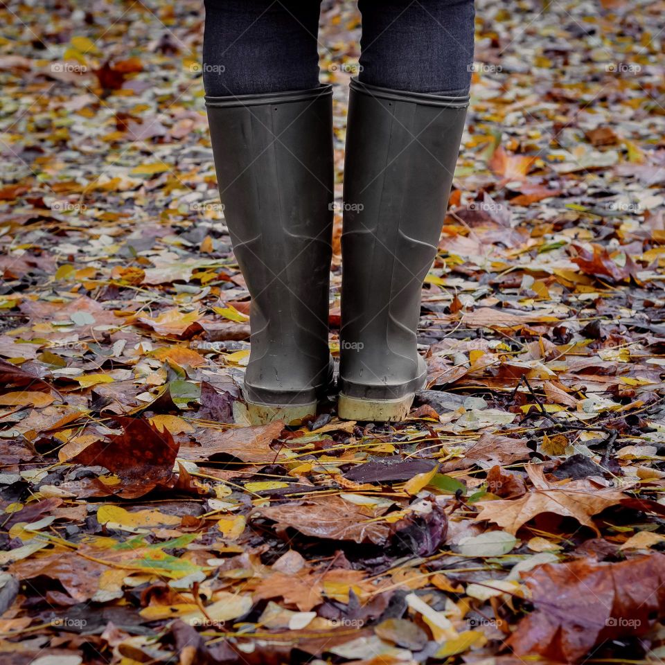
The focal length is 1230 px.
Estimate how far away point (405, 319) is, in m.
1.36
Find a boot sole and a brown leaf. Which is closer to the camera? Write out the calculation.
Boot sole: pixel (279, 412), depth ≈ 136.1 cm
Brown leaf: pixel (548, 503), depth ≈ 112.1 cm
Compare the depths: 112.1 < 136.1
Closer to the camera: brown leaf
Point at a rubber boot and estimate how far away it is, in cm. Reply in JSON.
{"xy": [391, 240], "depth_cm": 129.6}
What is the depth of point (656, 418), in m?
1.33
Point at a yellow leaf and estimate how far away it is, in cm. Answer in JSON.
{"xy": [134, 517], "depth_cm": 116.6}
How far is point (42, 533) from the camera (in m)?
1.14
